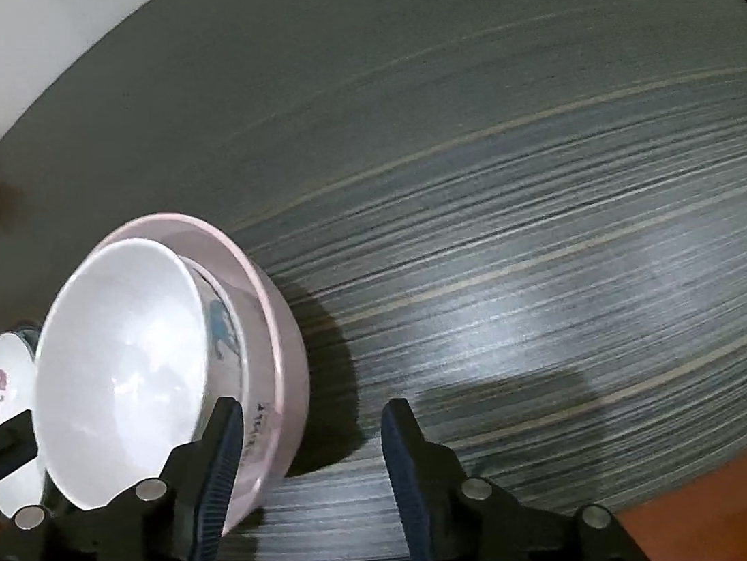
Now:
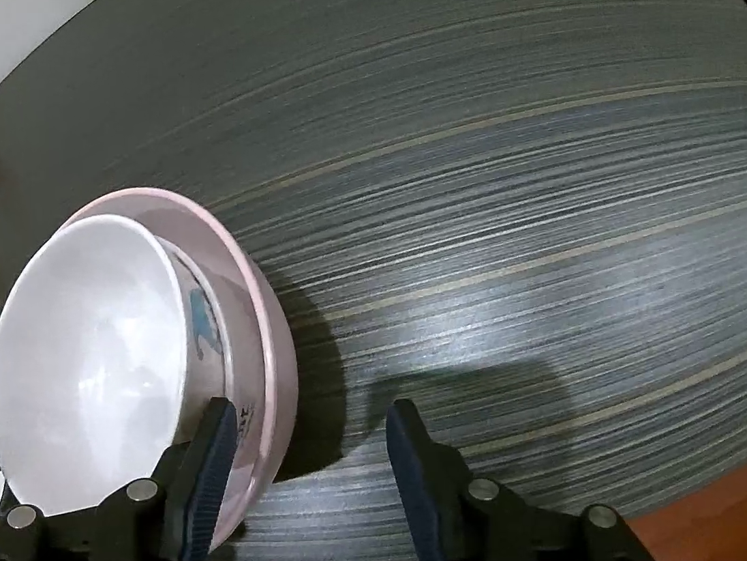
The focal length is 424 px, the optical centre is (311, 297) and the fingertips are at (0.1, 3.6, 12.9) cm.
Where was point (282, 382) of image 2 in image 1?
[293, 383]
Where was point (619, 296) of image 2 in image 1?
[610, 290]
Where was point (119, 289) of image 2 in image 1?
[148, 304]
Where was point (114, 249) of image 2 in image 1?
[142, 269]
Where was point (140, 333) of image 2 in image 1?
[168, 343]
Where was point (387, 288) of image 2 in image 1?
[392, 293]
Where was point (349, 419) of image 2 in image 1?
[361, 414]
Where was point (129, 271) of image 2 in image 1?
[156, 288]
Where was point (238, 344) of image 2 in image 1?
[253, 349]
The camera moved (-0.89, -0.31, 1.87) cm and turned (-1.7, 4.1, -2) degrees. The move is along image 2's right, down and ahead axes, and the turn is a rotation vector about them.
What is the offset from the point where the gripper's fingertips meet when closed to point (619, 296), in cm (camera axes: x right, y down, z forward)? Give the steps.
Same point in image 1: (610, 290)
Lens distortion: too large to triangulate
Estimated depth ≈ 15.4 cm
Right of the camera ≈ 14.0 cm
Down from the camera ≈ 0.0 cm
Offset = (right, down, depth) - fingertips = (14.0, 0.0, 15.4) - (0.1, 3.6, 12.9) = (13.9, -3.6, 2.5) cm
Would the fingertips close on that exact spot? no
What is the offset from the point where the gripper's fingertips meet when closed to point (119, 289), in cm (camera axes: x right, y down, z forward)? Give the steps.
Same point in image 1: (148, 304)
Lens distortion: small
Without the rotation = (148, 304) rotated by (1.7, -4.1, 2) degrees = (112, 285)
Parallax in x = 112 - 119 = -7 px, too small to triangulate
Estimated depth ≈ 15.9 cm
Right of the camera ≈ -7.8 cm
Down from the camera ≈ -0.3 cm
Offset = (right, down, depth) - fingertips = (-7.8, -0.3, 15.9) - (0.1, 3.6, 12.9) = (-7.9, -3.9, 3.0) cm
Would the fingertips close on that exact spot? no
